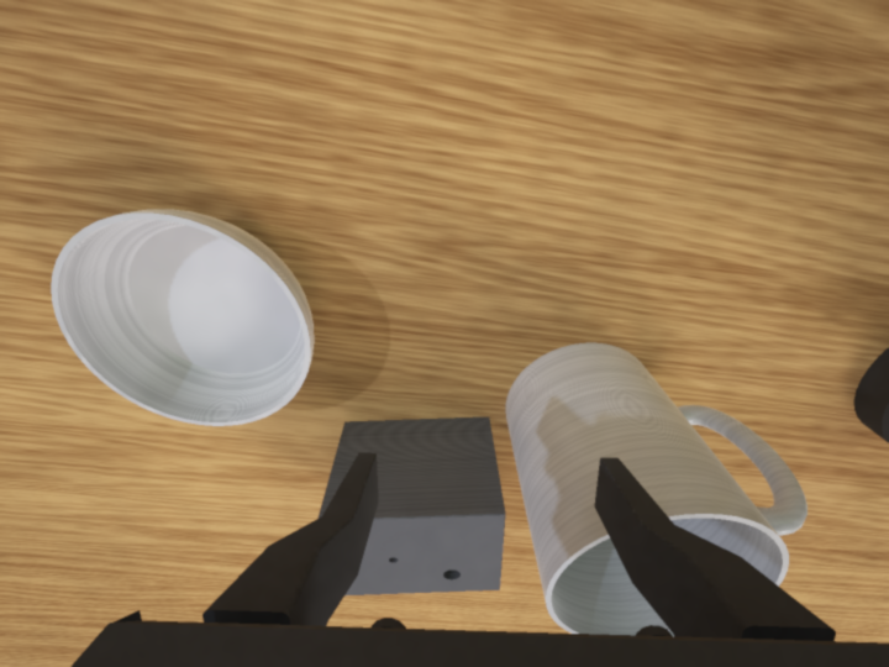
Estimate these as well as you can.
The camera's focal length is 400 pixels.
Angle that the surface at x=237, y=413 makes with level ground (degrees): 84
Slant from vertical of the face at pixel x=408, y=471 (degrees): 0
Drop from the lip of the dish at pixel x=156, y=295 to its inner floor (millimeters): 27
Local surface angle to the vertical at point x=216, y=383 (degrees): 32
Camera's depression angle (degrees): 60
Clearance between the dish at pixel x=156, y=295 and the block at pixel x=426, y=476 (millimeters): 41
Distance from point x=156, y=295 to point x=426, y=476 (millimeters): 153
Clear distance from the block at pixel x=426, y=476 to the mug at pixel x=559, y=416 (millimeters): 9
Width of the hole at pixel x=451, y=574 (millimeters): 9
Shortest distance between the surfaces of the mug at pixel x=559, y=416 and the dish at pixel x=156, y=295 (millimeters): 103
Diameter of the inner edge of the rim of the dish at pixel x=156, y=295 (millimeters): 96
